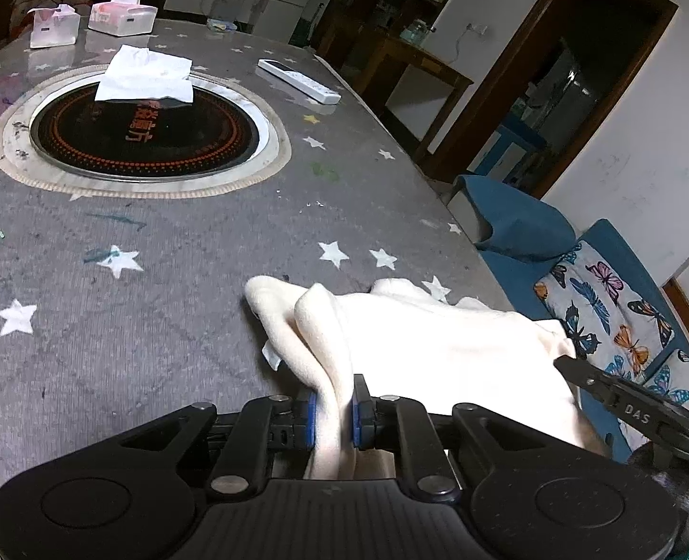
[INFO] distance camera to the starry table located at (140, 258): 18 cm.
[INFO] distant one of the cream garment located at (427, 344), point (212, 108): Point (212, 108).
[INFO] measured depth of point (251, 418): 9 cm.
